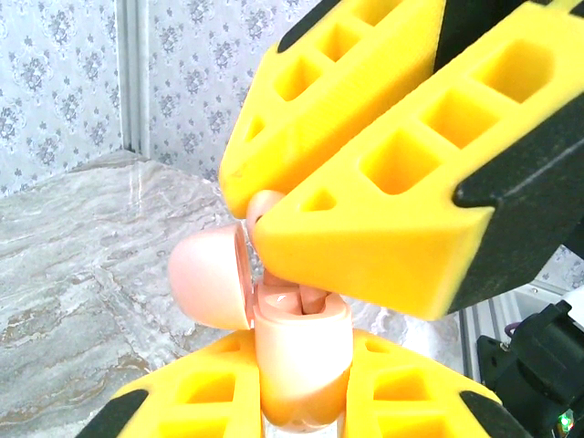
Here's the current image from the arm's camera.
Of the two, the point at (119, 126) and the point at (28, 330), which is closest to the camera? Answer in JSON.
{"estimate": "point at (28, 330)"}

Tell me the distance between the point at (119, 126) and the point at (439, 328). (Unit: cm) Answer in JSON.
{"estimate_cm": 72.7}

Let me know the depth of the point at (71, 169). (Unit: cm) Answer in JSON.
{"estimate_cm": 65.3}

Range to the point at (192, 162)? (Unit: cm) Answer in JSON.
{"estimate_cm": 79.7}

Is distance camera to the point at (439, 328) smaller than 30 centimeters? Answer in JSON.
{"estimate": false}

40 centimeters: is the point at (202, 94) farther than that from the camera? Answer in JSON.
{"estimate": true}

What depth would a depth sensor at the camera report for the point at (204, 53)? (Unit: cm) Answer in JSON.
{"estimate_cm": 67.3}

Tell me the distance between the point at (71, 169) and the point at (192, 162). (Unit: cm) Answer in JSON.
{"estimate_cm": 23.5}

